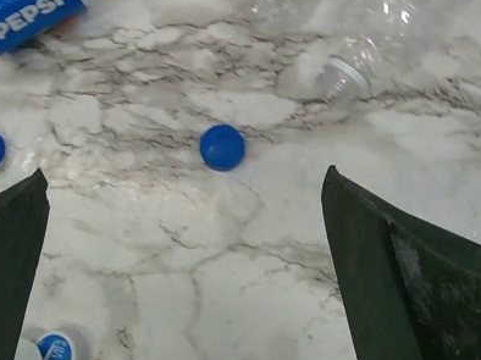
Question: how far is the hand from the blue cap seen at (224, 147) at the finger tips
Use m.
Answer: Roughly 0.168 meters

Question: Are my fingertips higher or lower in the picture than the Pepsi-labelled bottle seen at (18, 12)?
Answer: Lower

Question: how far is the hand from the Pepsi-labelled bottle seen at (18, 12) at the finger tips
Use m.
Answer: Roughly 0.243 meters

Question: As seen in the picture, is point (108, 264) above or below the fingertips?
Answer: Below

